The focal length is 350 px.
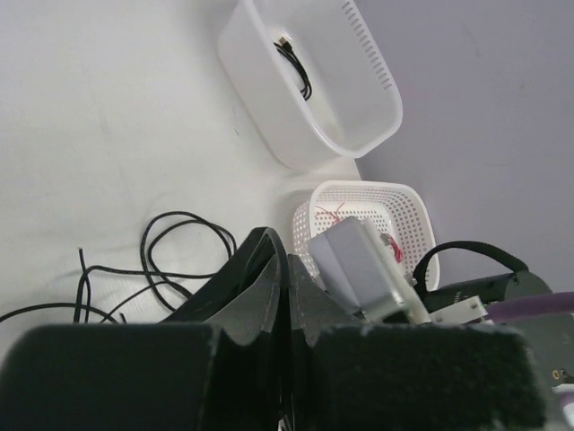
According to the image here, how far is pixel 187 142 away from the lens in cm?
56.3

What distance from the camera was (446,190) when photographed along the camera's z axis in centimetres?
74.8

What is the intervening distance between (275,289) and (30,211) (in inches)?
17.29

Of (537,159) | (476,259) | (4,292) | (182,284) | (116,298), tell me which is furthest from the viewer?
(476,259)

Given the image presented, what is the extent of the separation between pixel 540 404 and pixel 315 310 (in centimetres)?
5.9

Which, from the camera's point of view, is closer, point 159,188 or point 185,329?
point 185,329

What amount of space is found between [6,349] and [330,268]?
413mm

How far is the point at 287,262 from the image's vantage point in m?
0.130

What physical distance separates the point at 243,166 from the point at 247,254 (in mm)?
432

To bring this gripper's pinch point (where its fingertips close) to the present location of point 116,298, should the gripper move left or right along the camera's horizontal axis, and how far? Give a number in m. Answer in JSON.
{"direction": "left", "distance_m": 0.221}

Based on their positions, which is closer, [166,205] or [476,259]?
[166,205]

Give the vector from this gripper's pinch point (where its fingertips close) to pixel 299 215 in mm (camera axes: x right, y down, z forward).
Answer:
(19, -28, 473)

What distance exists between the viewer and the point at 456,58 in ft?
2.205

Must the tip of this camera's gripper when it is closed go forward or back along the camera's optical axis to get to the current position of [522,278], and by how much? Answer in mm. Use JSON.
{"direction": "forward", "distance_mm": 34}

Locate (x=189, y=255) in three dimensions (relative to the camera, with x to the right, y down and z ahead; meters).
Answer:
(-0.148, 0.051, 0.522)

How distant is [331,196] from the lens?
67.9cm

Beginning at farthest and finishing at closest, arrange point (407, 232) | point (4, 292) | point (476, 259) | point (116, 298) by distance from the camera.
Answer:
1. point (407, 232)
2. point (476, 259)
3. point (116, 298)
4. point (4, 292)

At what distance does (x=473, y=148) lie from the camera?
689 millimetres

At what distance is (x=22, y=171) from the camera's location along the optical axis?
16.56 inches

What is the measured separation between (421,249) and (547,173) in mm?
277

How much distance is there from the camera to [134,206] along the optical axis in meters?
0.489

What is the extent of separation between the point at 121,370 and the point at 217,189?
0.558 metres

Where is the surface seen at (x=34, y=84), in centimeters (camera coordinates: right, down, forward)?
(-32.9, -17.6, 44.9)

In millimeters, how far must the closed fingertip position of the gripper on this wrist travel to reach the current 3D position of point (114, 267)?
384

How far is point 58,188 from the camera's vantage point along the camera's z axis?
0.439 m

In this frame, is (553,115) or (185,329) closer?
(185,329)

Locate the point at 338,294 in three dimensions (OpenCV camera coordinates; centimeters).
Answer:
(2.0, 2.9, 14.0)
